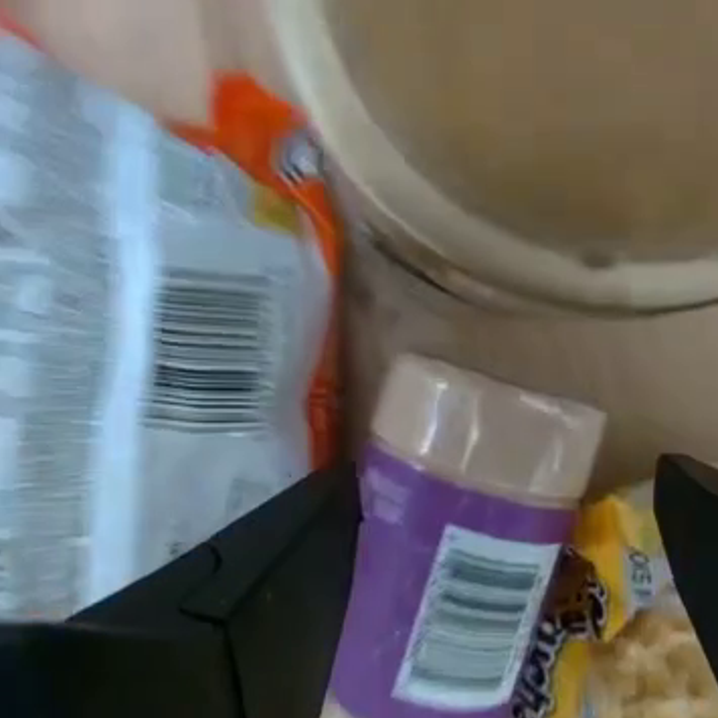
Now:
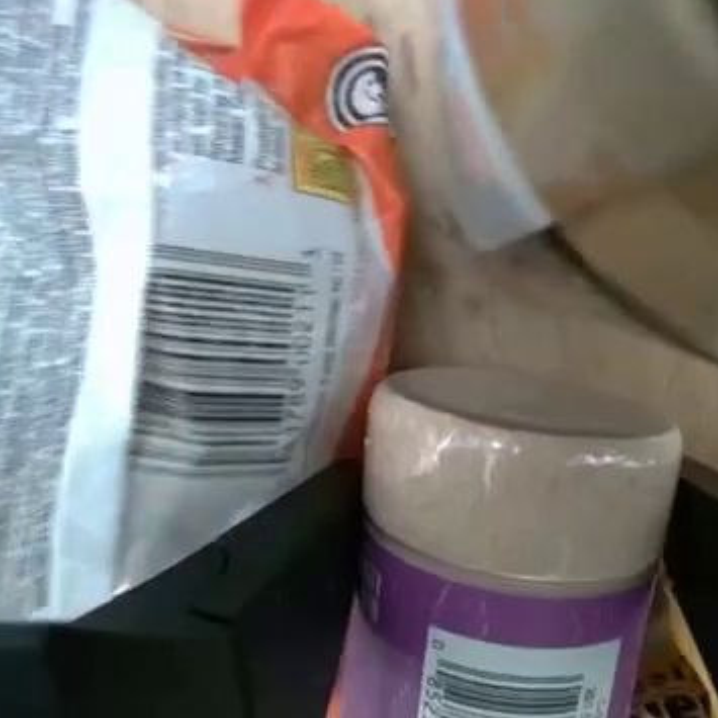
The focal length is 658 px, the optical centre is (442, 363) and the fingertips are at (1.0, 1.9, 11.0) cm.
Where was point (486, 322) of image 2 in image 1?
[405, 325]
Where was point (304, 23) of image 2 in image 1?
[254, 108]
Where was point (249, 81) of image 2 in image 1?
[217, 152]
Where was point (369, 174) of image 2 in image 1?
[311, 215]
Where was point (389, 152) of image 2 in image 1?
[325, 200]
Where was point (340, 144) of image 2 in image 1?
[289, 194]
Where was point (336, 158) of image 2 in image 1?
[285, 204]
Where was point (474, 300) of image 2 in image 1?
[394, 310]
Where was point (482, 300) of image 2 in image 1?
[399, 310]
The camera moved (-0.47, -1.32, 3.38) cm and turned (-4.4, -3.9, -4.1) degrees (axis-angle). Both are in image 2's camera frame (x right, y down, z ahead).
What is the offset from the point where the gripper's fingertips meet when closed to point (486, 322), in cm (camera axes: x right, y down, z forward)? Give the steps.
Same point in image 1: (405, 325)
Lens distortion: small
With the camera's turn undone = (405, 325) rotated by (4.4, 3.9, 4.1) degrees = (454, 273)
Shift in y = 273 - 322 = -49 px
Pixels from centre = 273 - 363 = -90 px
Depth = (focal length * move down - pixels from centre * move ahead) / shift = (658 * (-1.32) - (-90) * 3.38) / (-49) = (-868.56 - (-304.2)) / (-49) = -564.36 / (-49) = 11.5 cm
Right of the camera = (x - centre x) * depth / focal length = (486 - 442) * 11.5 / 658 = 0.8 cm
Down from the camera = (y - centre y) * depth / focal length = (322 - 363) * 11.5 / 658 = -0.7 cm
From the fingertips = (right, down, depth) - fingertips = (0.8, -0.7, 11.5) - (1.0, 1.9, 11.0) = (-0.2, -2.6, 0.5) cm
Is that point where the fingertips would close? no
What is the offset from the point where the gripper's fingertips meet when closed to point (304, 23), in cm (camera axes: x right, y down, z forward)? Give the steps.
Same point in image 1: (254, 108)
Lens distortion: small, but the parallax is too slight for a reliable depth
Depth: about 9.7 cm
Right of the camera = (x - centre x) * depth / focal length = (304 - 442) * 9.7 / 658 = -2.0 cm
Down from the camera = (y - centre y) * depth / focal length = (23 - 363) * 9.7 / 658 = -5.0 cm
From the fingertips = (right, down, depth) - fingertips = (-2.0, -5.0, 9.7) - (1.0, 1.9, 11.0) = (-3.0, -6.9, -1.3) cm
Is that point where the fingertips would close? no
